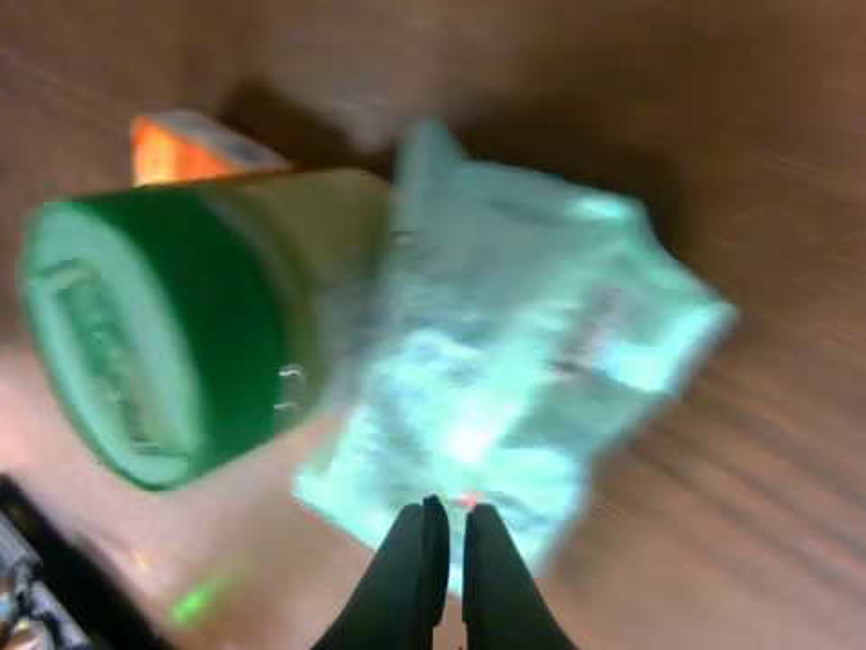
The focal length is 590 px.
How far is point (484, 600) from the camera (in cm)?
6.4
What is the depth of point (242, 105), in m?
0.202
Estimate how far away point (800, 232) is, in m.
0.121
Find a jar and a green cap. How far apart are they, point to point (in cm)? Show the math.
Jar: at (197, 280), depth ≈ 11.4 cm
Green cap: at (156, 324), depth ≈ 11.3 cm
Gap across the image ≈ 1.1 cm
Depth gap = 11.4 - 11.3 = 0.1 cm
Total distance = √(gap across the image² + depth gap²) = √(1.1² + 0.1²) = 1.1 cm
